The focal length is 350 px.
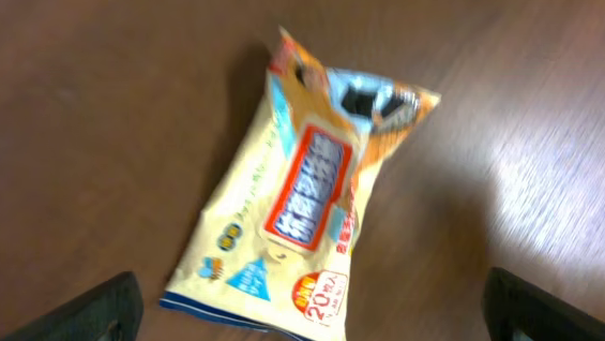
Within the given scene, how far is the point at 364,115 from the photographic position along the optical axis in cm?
22.8

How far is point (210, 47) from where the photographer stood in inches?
11.24

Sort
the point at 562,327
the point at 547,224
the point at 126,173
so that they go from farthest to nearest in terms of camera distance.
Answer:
the point at 547,224 → the point at 126,173 → the point at 562,327

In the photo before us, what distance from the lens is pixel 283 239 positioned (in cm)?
24.5

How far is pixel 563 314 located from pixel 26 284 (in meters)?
0.316

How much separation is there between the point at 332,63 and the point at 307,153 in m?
0.095

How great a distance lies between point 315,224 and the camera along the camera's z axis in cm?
24.4

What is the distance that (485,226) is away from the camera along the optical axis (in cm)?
29.9

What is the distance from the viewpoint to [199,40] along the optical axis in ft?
0.935

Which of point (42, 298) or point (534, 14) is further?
point (534, 14)

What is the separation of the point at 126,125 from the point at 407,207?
0.771 feet

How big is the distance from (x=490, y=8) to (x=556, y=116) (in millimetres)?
120

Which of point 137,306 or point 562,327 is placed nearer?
point 562,327

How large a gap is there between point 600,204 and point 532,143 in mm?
89

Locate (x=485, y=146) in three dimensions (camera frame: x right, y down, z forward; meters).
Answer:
(0.165, -0.022, 0.307)

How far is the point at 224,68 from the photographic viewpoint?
285 millimetres

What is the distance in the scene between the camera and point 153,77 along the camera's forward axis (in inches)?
10.94

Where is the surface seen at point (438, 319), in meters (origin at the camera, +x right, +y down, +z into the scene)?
(0.114, 0.124, 0.287)

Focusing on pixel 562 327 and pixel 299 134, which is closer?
pixel 562 327

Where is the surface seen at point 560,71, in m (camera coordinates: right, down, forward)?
(0.250, -0.096, 0.324)

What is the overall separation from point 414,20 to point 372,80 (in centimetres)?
12.6

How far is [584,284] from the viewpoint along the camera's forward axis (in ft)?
1.004

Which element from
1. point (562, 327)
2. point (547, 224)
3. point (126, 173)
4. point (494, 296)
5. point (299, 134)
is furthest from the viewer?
point (547, 224)
